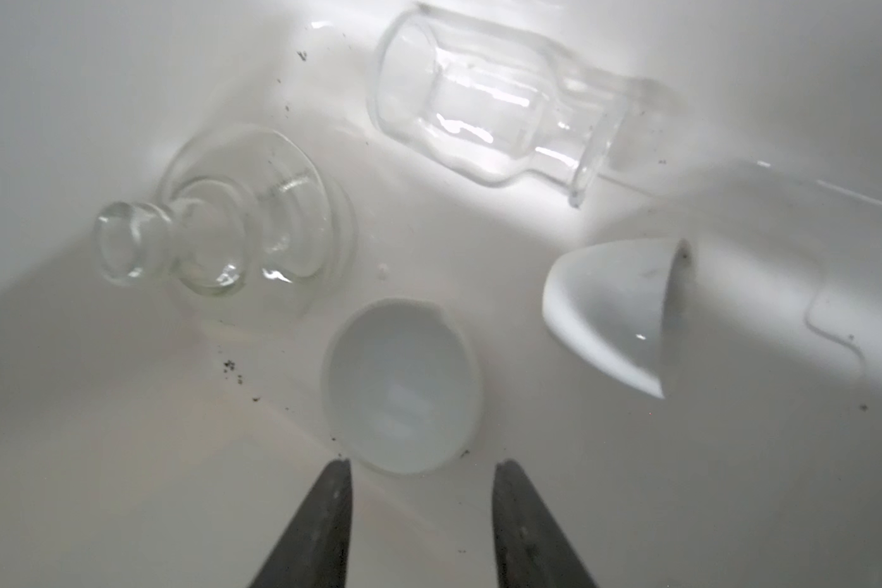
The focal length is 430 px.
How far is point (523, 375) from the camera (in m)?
0.168
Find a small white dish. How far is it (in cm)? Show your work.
Location: (616, 293)
Opposite edges: (600, 370), (628, 240)
Span in pixels = √((628 − 600)² + (370 − 240)²) = 133 px
Actual span ≈ 4.6 cm
Distance from the camera = focal length × actual span ÷ span in pixels = 430 × 4.6 ÷ 133 = 14.9 cm
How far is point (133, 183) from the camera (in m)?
0.160
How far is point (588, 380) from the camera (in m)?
0.160
